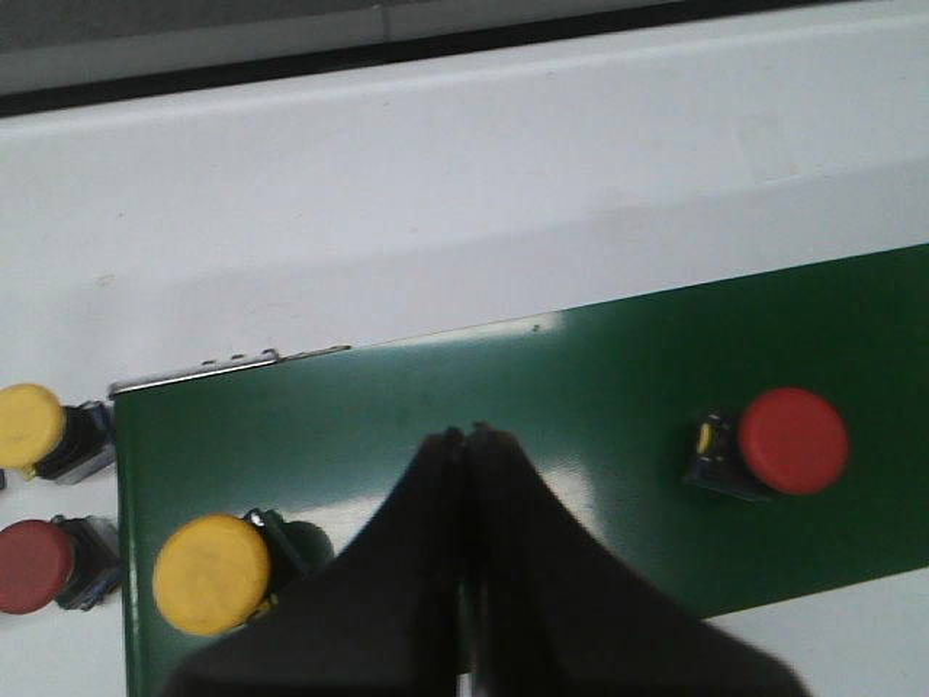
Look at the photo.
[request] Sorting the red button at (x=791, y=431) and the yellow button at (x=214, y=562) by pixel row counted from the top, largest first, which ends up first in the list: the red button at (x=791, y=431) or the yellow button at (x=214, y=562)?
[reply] the yellow button
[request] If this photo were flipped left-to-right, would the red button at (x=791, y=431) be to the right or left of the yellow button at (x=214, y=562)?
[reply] left
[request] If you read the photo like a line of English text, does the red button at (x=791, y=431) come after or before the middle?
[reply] after
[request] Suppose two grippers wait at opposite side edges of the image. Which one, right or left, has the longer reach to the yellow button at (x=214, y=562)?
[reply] right
